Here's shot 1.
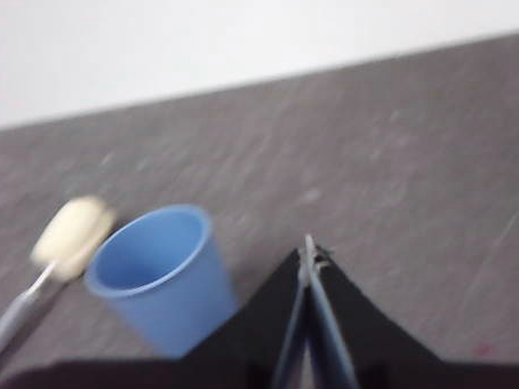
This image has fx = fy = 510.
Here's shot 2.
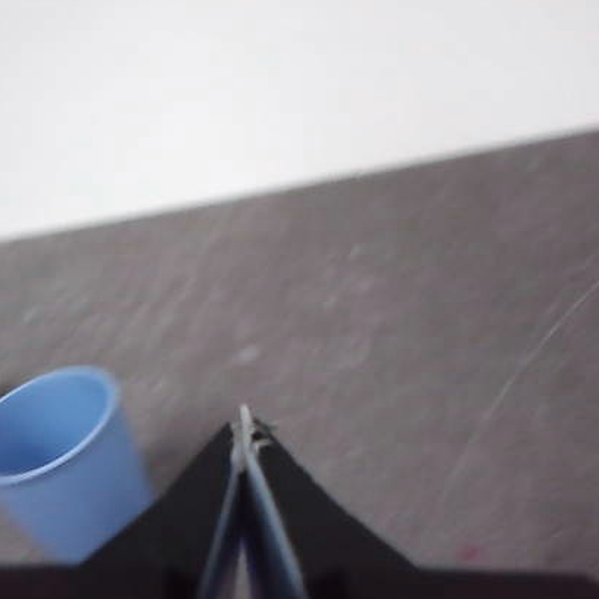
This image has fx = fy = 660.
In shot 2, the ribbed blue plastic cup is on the left.
